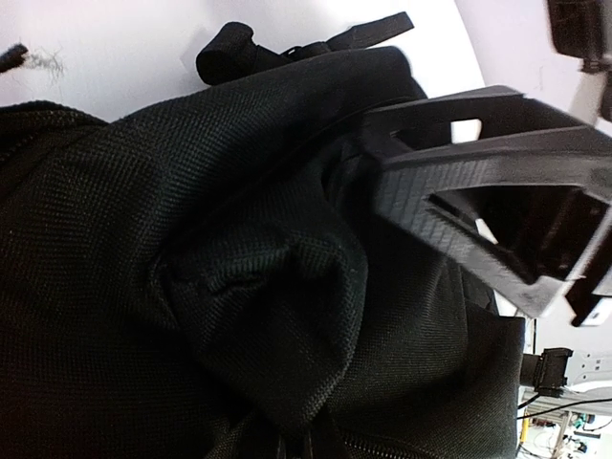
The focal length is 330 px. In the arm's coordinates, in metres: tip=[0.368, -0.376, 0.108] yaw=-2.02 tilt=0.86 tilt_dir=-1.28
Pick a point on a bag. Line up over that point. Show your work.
Bag: at (211, 300)
Going straight down, the gripper lands at: (184, 328)
Offset right in the image ~ -0.027 m (measured parallel to the ground, though from here the point appears right of the landing spot)
Offset up in the image ~ 0.030 m
Image right, in the arm's axes = (cos(yaw), sin(yaw)) = (cos(-2.02), sin(-2.02)) = (-0.434, -0.901)
Image up, in the arm's axes = (-sin(yaw), cos(yaw)) = (0.901, -0.434)
Move = offset right * image right + offset up * image up = -0.027 * (-0.434, -0.901) + 0.030 * (0.901, -0.434) = (0.039, 0.011) m
New position = tip + move = (0.368, -0.376) + (0.039, 0.011) = (0.407, -0.365) m
Length of the move = sqrt(0.039**2 + 0.011**2) = 0.041 m
Already lined up (within 0.02 m)? 0.041 >= 0.02, so no
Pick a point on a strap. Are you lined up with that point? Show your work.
Strap: at (230, 57)
Going straight down, the gripper lands at: (184, 328)
Offset right in the image ~ 0.008 m
Offset up in the image ~ 0.151 m
Image right, in the arm's axes = (cos(yaw), sin(yaw)) = (cos(-2.02), sin(-2.02)) = (-0.434, -0.901)
Image up, in the arm's axes = (-sin(yaw), cos(yaw)) = (0.901, -0.434)
Move = offset right * image right + offset up * image up = 0.008 * (-0.434, -0.901) + 0.151 * (0.901, -0.434) = (0.133, -0.073) m
New position = tip + move = (0.368, -0.376) + (0.133, -0.073) = (0.501, -0.449) m
Length of the move = sqrt(0.133**2 + (-0.073)**2) = 0.152 m
Lined up (within 0.02 m)? 0.152 >= 0.02, so no
